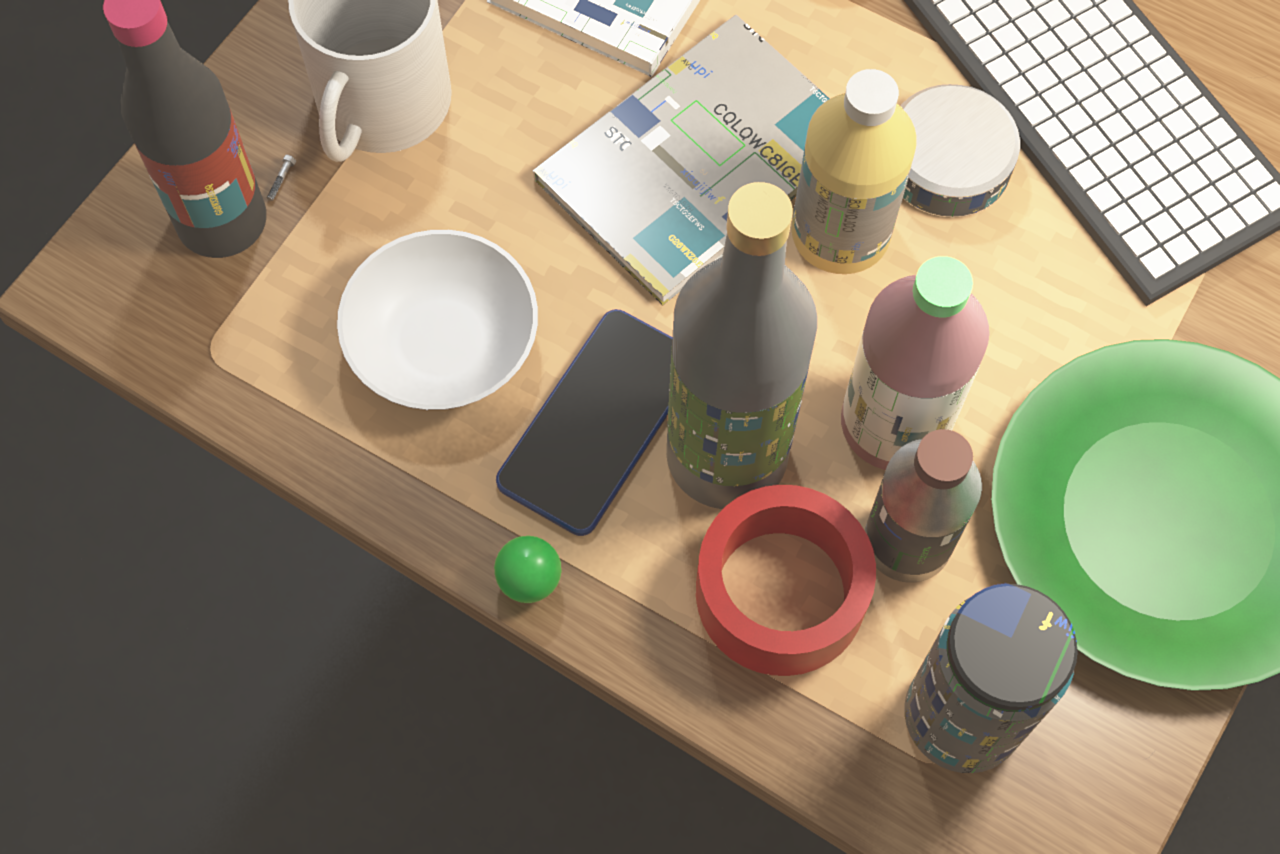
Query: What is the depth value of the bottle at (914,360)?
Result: It's 0.99 m away.
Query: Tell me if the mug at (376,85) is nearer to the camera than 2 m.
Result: Yes.
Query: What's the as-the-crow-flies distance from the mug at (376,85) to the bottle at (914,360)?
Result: I'd say 0.39 m.
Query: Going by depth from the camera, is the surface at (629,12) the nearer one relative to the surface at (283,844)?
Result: Yes.
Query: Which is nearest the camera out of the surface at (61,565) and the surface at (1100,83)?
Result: Pretty sure it's the surface at (1100,83).
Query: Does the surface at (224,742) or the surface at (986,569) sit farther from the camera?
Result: Looks like the surface at (224,742).
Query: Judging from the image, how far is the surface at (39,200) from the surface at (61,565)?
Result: They're about 0.48 m apart.
